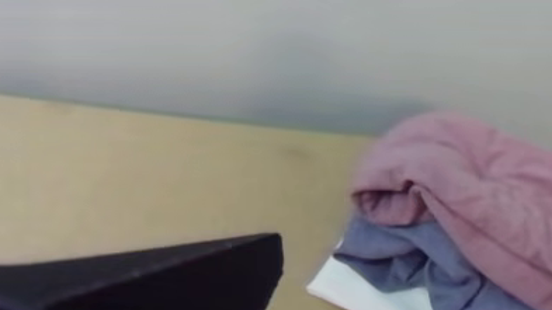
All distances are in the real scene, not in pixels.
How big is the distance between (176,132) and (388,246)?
29.5 centimetres

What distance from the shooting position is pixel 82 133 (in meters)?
0.531

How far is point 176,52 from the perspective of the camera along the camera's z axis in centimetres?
56.7

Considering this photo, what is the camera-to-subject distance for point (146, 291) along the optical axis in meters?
0.069

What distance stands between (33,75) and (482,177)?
570 millimetres

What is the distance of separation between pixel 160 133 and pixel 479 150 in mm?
347

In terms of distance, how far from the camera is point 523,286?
281mm

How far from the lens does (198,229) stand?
44.1 centimetres

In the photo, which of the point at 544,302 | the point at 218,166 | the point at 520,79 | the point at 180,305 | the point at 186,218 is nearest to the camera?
the point at 180,305

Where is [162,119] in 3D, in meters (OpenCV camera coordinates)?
(-0.136, -0.038, 0.558)

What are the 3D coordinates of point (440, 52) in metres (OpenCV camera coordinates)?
(0.193, -0.123, 0.543)

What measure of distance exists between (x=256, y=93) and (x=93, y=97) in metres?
0.224

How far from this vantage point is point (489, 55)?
21.20 inches

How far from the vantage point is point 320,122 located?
2.023 feet

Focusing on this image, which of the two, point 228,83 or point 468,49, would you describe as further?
point 228,83

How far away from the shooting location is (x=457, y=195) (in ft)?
0.982

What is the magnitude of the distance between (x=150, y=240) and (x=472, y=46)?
1.379 ft

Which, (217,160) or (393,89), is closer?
(217,160)

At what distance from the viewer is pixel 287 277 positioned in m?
0.404

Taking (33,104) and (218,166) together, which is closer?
(218,166)

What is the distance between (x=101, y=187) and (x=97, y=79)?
7.19 inches

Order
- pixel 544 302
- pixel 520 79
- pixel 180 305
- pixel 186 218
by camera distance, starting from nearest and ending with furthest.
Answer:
1. pixel 180 305
2. pixel 544 302
3. pixel 186 218
4. pixel 520 79

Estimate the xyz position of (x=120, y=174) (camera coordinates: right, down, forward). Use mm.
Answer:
(-166, 22, 488)
